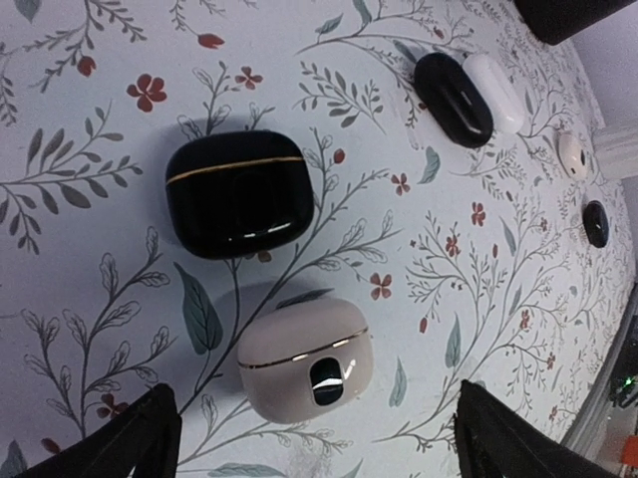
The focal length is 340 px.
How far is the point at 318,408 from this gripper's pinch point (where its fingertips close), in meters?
0.022

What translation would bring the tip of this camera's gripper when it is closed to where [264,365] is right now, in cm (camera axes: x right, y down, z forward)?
(-1.8, -0.8, 1.4)

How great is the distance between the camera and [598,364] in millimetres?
313

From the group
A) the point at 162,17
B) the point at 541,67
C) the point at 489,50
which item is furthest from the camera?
the point at 541,67

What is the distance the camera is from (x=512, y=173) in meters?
0.232

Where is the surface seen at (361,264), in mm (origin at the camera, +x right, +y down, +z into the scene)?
(21, 14, 155)

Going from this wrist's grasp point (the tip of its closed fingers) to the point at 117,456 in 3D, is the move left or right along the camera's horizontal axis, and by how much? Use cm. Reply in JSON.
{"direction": "left", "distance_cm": 4.6}

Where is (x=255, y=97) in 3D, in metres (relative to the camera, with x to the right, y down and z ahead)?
(-0.027, -0.061, 0.141)

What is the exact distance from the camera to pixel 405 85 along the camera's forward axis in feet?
0.610

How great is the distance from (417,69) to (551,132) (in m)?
0.219

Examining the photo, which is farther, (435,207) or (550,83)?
(550,83)

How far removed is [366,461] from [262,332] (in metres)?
0.096

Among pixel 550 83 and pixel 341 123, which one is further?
pixel 550 83

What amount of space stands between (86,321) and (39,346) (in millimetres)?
22

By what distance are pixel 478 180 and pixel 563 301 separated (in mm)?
169

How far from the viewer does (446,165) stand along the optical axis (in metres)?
0.192

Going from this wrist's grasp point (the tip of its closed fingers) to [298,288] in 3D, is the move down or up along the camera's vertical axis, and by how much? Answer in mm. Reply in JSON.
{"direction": "up", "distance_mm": 30}

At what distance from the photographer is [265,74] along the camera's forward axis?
0.144 metres

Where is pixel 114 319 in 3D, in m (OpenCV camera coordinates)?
(-0.072, 0.030, 0.105)

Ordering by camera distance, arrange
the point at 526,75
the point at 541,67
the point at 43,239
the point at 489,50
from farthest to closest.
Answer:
the point at 541,67
the point at 526,75
the point at 489,50
the point at 43,239

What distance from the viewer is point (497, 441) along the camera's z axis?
65 millimetres

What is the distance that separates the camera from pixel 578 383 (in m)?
0.274

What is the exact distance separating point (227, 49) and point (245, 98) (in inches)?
1.07

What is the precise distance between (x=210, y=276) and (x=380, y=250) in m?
0.080

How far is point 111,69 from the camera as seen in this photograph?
11.2cm

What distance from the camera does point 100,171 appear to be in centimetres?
10.8

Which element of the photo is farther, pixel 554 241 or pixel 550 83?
pixel 550 83
